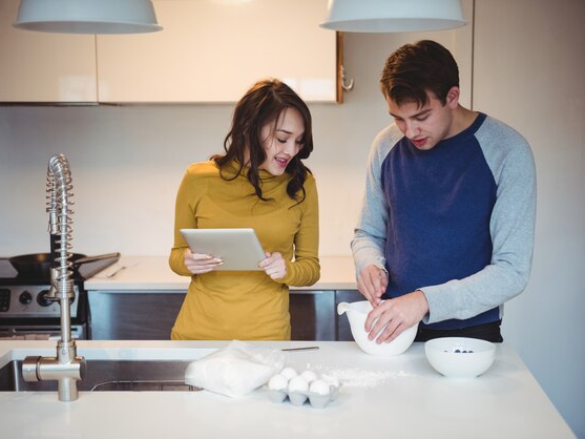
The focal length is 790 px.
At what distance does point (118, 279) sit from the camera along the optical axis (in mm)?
3118

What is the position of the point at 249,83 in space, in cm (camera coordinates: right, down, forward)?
(-17, -54, 315)

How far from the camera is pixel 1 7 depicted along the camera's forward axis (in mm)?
3186

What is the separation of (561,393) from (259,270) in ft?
5.53

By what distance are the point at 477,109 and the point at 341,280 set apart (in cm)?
89

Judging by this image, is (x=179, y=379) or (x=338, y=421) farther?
(x=179, y=379)

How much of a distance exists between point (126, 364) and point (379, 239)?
806 mm

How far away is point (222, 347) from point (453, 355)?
61 cm

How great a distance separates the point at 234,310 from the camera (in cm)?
227

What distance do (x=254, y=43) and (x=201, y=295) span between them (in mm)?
1224

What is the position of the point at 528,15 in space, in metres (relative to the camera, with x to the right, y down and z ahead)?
(0.95, -0.82, 3.15)

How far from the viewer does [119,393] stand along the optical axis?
1.75 metres

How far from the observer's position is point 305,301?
308 centimetres

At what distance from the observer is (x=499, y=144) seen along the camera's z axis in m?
2.01

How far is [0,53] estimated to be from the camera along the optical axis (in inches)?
126

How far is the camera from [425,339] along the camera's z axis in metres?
2.16

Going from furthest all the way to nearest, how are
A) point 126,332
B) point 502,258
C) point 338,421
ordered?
point 126,332 → point 502,258 → point 338,421

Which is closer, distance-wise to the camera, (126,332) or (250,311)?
(250,311)

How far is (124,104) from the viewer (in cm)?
346

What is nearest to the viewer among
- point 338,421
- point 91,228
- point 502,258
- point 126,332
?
point 338,421

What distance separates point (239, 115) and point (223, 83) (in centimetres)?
88

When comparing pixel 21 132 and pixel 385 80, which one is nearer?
pixel 385 80

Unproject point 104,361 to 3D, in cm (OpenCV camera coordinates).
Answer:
(-48, 37, 204)
